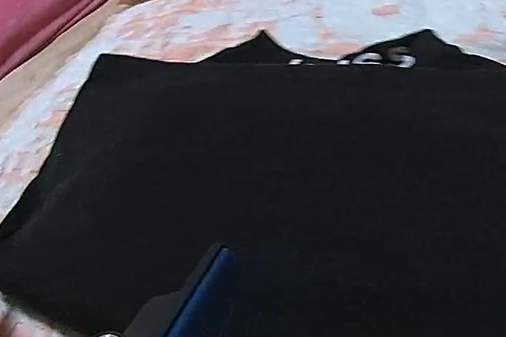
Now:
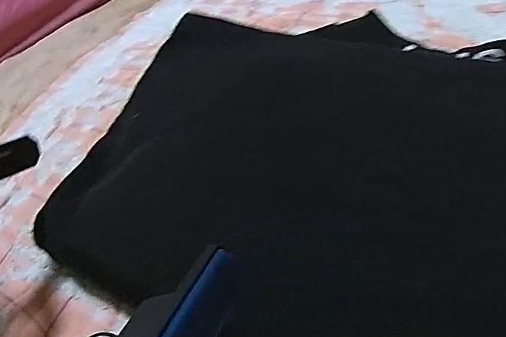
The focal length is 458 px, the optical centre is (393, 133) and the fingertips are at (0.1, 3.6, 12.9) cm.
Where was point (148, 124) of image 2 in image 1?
[70, 162]
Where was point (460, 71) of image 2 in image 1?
[343, 77]
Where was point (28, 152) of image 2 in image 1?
out of view
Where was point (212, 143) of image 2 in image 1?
[120, 172]
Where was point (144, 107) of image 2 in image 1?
[66, 146]
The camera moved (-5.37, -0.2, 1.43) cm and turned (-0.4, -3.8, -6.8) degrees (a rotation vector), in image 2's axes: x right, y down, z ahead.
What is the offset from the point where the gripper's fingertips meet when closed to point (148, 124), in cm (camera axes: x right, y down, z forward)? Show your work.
Same point in image 1: (70, 162)
Lens distortion: too large to triangulate
Depth ≈ 27.3 cm
Right of the camera ≈ -16.2 cm
Down from the camera ≈ -0.6 cm
Offset = (right, down, depth) - fingertips = (-16.2, -0.6, 27.3) - (0.1, 3.6, 12.9) = (-16.3, -4.2, 14.4) cm
If I closed now, would that point be between the fingertips? no
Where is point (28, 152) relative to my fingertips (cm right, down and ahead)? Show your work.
Same point in image 1: out of view, so can't triangulate
Depth ≈ 19.9 cm
Right of the camera ≈ -20.7 cm
Down from the camera ≈ 1.1 cm
Offset = (right, down, depth) - fingertips = (-20.7, 1.1, 19.9) - (0.1, 3.6, 12.9) = (-20.8, -2.5, 7.0) cm
If I closed now, would that point be between the fingertips? no
